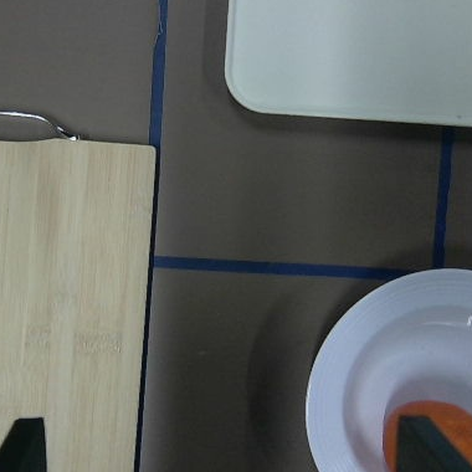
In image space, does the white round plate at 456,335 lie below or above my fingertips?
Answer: Above.
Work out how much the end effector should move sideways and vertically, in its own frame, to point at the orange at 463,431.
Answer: Right 20.1 cm / down 12.3 cm.
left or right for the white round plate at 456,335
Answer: Right.
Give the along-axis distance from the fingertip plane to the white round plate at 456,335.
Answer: About 31.0 cm.
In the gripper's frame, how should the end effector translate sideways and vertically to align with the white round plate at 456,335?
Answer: Right 22.0 cm / down 6.8 cm.
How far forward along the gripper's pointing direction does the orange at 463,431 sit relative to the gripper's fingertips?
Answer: About 25.2 cm.
